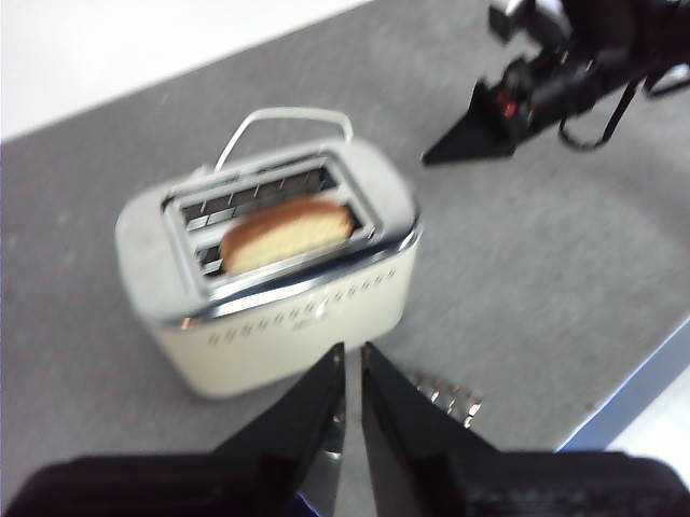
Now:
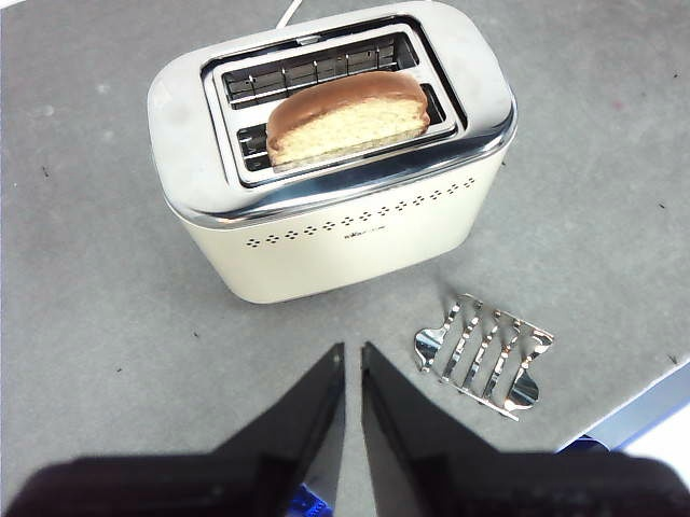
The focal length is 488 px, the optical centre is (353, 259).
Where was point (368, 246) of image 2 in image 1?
[314, 333]
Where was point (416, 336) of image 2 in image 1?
hidden
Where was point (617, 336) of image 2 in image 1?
[538, 392]
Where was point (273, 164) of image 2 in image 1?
[227, 273]
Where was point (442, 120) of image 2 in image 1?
[363, 226]
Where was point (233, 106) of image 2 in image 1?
[189, 231]
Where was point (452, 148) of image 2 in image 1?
[374, 247]
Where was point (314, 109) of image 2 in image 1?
[259, 227]
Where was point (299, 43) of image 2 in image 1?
[242, 178]
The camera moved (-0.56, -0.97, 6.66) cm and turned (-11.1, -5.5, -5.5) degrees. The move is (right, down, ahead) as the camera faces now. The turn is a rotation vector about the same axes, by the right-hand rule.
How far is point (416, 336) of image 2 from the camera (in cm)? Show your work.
Same point in image 1: hidden, so can't triangulate
Depth by eye ≈ 45.3 cm
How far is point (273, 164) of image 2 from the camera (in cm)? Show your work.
Same point in image 1: (227, 273)
Lens distortion: small
With the camera's turn undone = (227, 273) rotated by (11.1, 5.5, 5.5) degrees = (278, 169)
Parallax in x = 278 - 273 = 5 px, too small to triangulate
Depth by eye ≈ 30.7 cm
